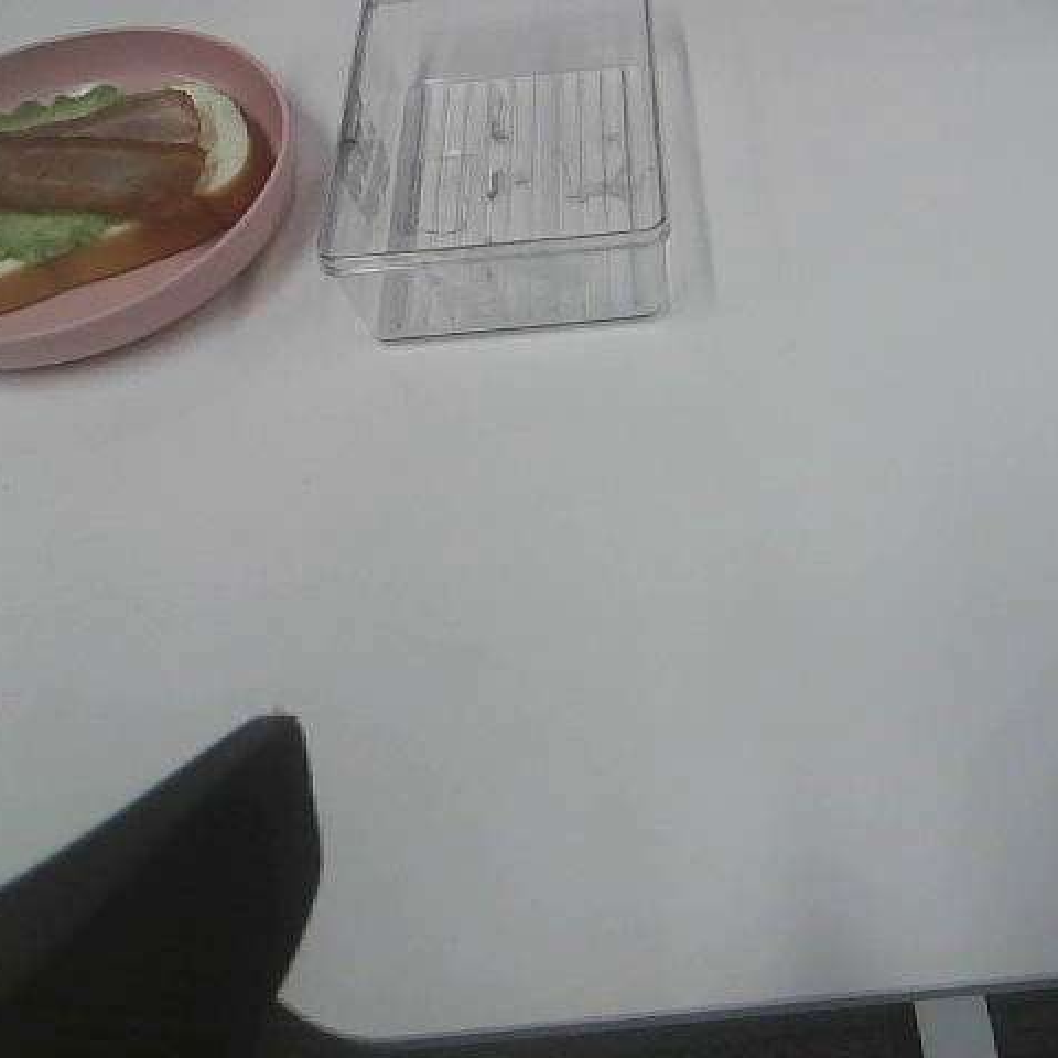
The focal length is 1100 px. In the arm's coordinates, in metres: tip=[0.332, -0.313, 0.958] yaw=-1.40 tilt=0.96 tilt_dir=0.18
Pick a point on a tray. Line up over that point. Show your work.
Tray: at (503, 179)
Spot straight below the gripper: below the picture
Gap right in the picture ≈ -0.079 m
Gap up in the picture ≈ 0.359 m
Picture right, in the arm's axes = (cos(yaw), sin(yaw)) = (cos(-1.40), sin(-1.40)) = (0.170, -0.985)
Picture up, in the arm's axes = (-sin(yaw), cos(yaw)) = (0.985, 0.170)
Move = gap right * picture right + gap up * picture up = -0.079 * (0.170, -0.985) + 0.359 * (0.985, 0.170) = (0.340, 0.139) m
Target = tip + move = (0.332, -0.313) + (0.340, 0.139) = (0.672, -0.174) m
Distance to move = sqrt(0.340^2 + 0.139^2) = 0.367 m
Lined up already (within 0.02 m)? 0.367 >= 0.02, so no
